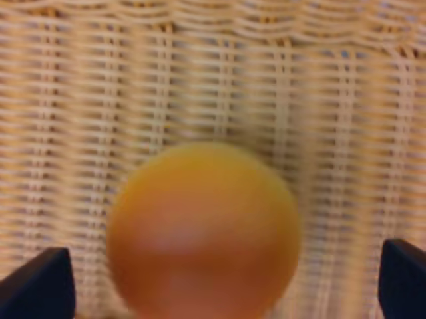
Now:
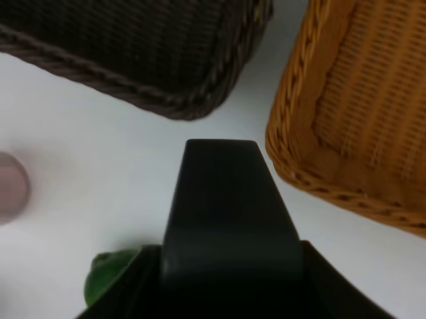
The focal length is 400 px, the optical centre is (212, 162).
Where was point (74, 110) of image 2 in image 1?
out of view
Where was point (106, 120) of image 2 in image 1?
out of view
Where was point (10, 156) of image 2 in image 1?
out of view
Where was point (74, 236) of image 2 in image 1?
out of view
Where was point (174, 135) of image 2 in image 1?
out of view
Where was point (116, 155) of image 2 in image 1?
out of view
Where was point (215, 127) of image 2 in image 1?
out of view
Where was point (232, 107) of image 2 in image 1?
out of view
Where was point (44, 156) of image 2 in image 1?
out of view
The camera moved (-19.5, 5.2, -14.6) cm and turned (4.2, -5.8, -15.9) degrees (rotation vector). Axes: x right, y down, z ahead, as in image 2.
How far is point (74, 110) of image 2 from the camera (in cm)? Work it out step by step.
Same point in image 1: out of view, so can't triangulate
Depth ≈ 36.6 cm
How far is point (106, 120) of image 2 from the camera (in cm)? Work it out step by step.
Same point in image 1: out of view, so can't triangulate
Depth ≈ 36.3 cm
